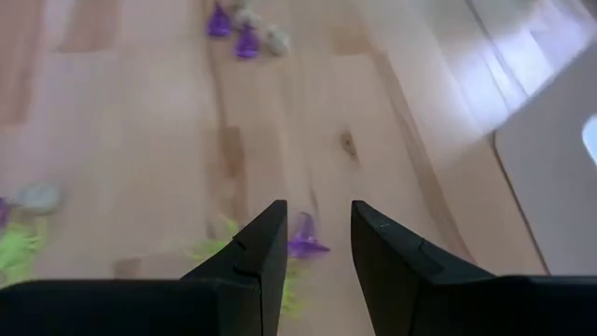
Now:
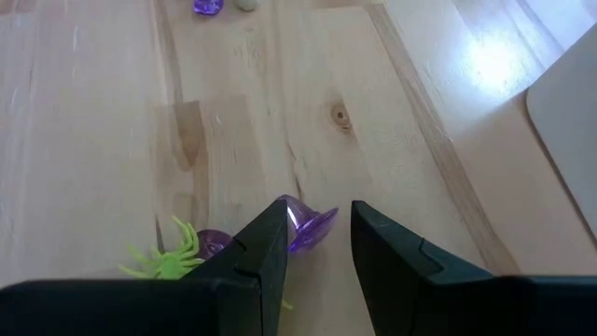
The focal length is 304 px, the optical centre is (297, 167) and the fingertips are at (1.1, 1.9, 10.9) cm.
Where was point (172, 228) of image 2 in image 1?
[220, 222]
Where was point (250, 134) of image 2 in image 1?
[278, 155]
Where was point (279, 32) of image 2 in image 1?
[302, 73]
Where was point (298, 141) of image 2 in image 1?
[315, 163]
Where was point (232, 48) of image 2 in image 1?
[265, 85]
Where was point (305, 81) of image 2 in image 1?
[321, 114]
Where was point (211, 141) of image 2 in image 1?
[248, 159]
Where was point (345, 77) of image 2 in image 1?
[353, 111]
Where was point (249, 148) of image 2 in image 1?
[277, 167]
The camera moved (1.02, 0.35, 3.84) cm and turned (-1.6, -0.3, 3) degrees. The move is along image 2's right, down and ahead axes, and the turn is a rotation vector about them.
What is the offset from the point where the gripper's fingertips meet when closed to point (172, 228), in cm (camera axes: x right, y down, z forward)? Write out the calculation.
Match in image 1: (220, 222)
Lens distortion: small
Corrected for the turn = (220, 222) rotated by (1.6, 0.3, -3) degrees = (225, 217)
Parallax in x = 225 − 172 = 53 px
Pixels from centre = 225 − 297 = -72 px
Depth = (focal length × move right − pixels from centre × move ahead) / parallax = (304 × 1.02 − (-72) × 3.84) / 53 = (310.08 − (-276.48)) / 53 = 586.56 / 53 = 11.1 cm
Right of the camera = (x − centre x) × depth / focal length = (172 − 297) × 11.1 / 304 = -4.6 cm
Down from the camera = (y − centre y) × depth / focal length = (228 − 167) × 11.1 / 304 = 2.2 cm
From the fingertips = (right, down, depth) − fingertips = (-4.6, 2.2, 11.1) − (1.1, 1.9, 10.9) = (-5.7, 0.3, 0.2) cm
Is that point where the fingertips would close? no
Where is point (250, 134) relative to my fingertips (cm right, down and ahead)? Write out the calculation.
Match in image 1: (278, 155)
Lens distortion: small
Corrected for the turn = (278, 155) rotated by (1.6, 0.3, -3) degrees = (279, 147)
Parallax in x = 279 − 250 = 29 px
Pixels from centre = 279 − 297 = -18 px
Depth = (focal length × move right − pixels from centre × move ahead) / parallax = (304 × 1.02 − (-18) × 3.84) / 29 = (310.08 − (-69.12)) / 29 = 379.2 / 29 = 13.1 cm
Right of the camera = (x − centre x) × depth / focal length = (250 − 297) × 13.1 / 304 = -2.0 cm
Down from the camera = (y − centre y) × depth / focal length = (134 − 167) × 13.1 / 304 = -1.4 cm
From the fingertips = (right, down, depth) − fingertips = (-2.0, -1.4, 13.1) − (1.1, 1.9, 10.9) = (-3.1, -3.3, 2.2) cm
Is that point where the fingertips would close? no
